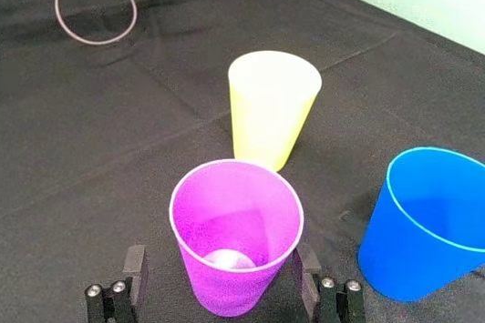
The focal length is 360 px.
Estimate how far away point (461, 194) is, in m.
0.203
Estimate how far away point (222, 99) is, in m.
0.362
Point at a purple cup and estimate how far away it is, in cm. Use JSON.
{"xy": [236, 217], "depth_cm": 22.2}
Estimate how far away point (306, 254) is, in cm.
16.5
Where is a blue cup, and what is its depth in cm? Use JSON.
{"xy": [423, 243], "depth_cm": 16.8}
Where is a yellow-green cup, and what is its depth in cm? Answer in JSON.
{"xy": [263, 95], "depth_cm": 22.6}
